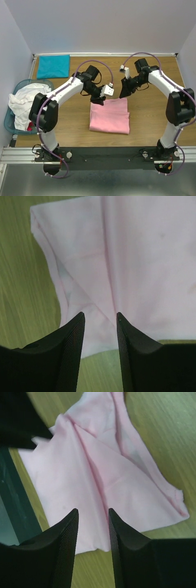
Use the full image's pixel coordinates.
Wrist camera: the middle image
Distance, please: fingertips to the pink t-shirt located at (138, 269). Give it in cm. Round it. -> 11
